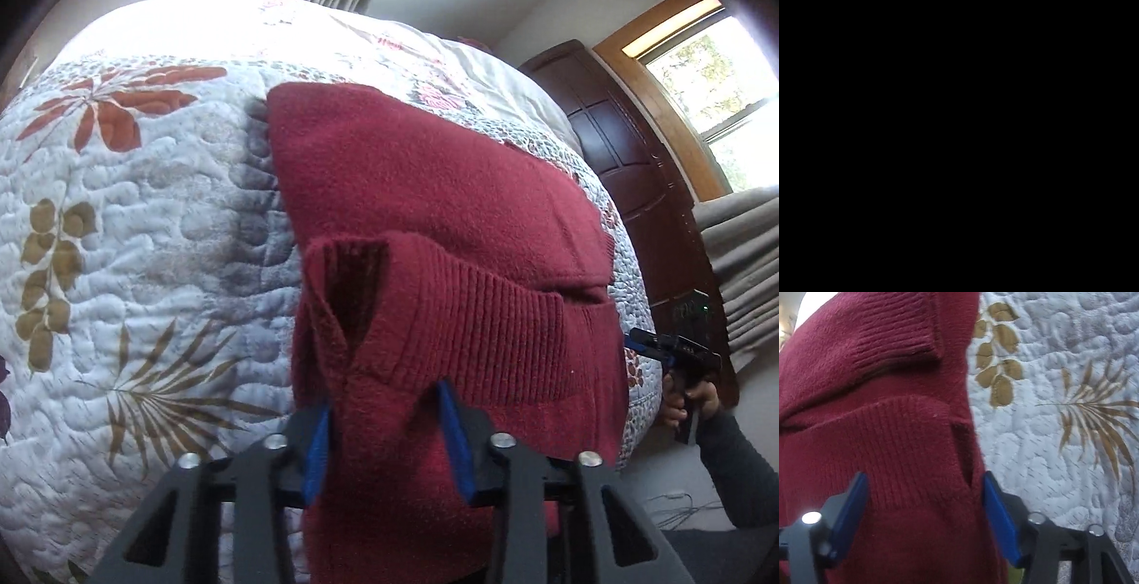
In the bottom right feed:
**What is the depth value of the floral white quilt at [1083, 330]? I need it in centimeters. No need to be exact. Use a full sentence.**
From the viewpoint of this photo, the floral white quilt at [1083, 330] is 15 centimeters away.

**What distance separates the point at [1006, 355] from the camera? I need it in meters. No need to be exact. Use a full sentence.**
The distance from the camera to the point at [1006, 355] is 0.18 meters.

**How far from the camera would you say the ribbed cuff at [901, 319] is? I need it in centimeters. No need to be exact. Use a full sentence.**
Looking through the camera, the ribbed cuff at [901, 319] is about 13 centimeters away.

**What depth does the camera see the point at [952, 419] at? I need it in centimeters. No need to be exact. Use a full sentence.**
The point at [952, 419] appears at a camera distance of 14 centimeters.

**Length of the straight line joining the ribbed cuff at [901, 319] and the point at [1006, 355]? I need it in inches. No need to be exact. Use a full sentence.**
The direct distance between the ribbed cuff at [901, 319] and the point at [1006, 355] works out to 4 inches.

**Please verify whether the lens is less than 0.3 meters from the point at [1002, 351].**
Yes

